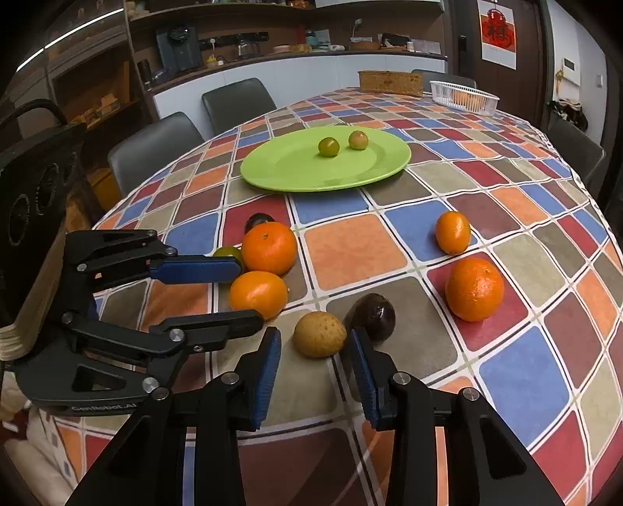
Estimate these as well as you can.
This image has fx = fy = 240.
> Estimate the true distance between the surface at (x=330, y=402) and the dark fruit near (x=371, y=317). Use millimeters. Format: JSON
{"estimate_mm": 51}
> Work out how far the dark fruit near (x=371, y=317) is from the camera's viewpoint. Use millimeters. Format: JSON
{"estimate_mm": 121}
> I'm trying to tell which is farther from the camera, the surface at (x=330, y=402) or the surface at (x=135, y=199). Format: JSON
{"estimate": "surface at (x=135, y=199)"}
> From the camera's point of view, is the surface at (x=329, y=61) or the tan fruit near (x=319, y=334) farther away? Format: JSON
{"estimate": "surface at (x=329, y=61)"}
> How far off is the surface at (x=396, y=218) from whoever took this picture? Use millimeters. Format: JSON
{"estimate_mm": 203}
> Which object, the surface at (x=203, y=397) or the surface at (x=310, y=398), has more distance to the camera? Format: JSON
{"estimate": "surface at (x=310, y=398)"}
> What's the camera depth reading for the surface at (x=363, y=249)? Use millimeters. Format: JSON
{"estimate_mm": 184}
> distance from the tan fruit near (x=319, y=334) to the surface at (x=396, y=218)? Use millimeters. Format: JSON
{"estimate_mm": 134}
